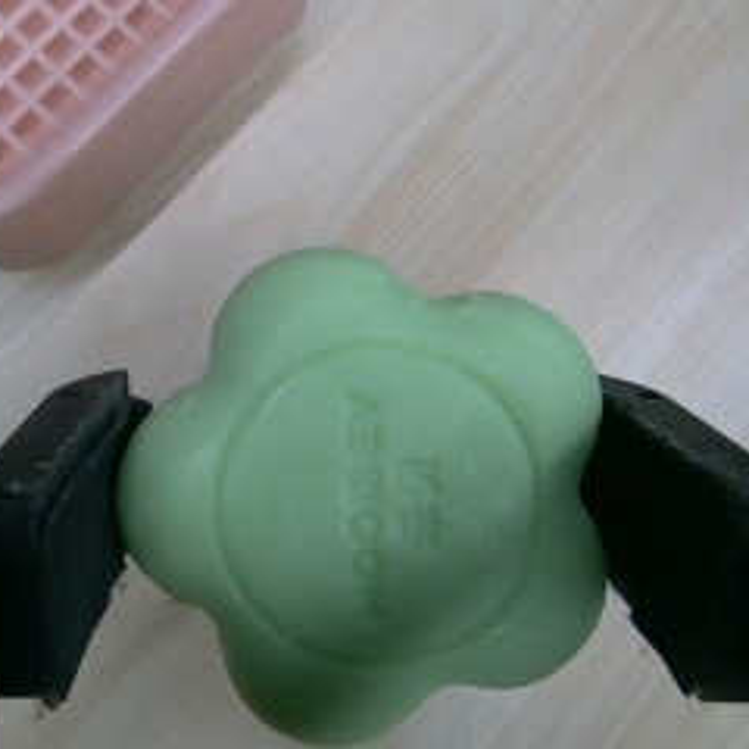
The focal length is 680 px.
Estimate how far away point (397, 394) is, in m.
0.08
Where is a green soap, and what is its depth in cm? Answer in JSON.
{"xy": [351, 510], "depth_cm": 7.8}
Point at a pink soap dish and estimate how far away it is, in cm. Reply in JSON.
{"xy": [10, 104], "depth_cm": 16.4}
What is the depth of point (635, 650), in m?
0.17
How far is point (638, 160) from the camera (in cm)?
18.8
